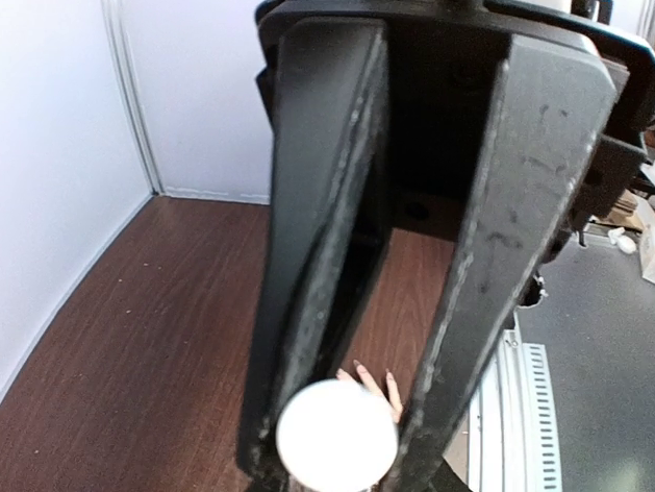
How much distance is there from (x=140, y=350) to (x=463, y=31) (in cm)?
55.3

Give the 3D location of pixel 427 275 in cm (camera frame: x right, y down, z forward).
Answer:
(16.8, 4.9, 57.2)

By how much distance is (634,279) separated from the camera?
535 mm

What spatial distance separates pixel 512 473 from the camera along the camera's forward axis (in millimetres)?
317

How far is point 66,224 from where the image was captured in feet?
1.817

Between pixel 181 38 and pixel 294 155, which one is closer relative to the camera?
pixel 294 155

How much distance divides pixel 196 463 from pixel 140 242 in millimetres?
470

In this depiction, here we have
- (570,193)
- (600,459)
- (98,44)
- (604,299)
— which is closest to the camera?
(570,193)

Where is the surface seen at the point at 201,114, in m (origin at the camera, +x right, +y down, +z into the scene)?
(-0.268, -0.281, 0.680)

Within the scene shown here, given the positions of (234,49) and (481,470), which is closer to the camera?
(481,470)

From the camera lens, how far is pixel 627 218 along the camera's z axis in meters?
0.660

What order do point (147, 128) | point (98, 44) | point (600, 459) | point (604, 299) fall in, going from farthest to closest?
point (147, 128), point (98, 44), point (604, 299), point (600, 459)

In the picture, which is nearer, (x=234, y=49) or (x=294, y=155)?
(x=294, y=155)

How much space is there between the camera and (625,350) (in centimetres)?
42.0

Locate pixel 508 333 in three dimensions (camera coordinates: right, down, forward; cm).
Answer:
(27.6, 13.1, 47.4)

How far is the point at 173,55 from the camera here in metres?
0.606

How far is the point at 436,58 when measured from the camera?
0.058 m

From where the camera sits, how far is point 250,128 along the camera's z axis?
680 mm

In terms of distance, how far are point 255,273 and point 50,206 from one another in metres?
0.419

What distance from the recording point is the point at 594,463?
0.303 m

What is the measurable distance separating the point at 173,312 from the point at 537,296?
0.608m

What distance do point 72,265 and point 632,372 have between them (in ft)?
3.395

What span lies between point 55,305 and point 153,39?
56.8 cm
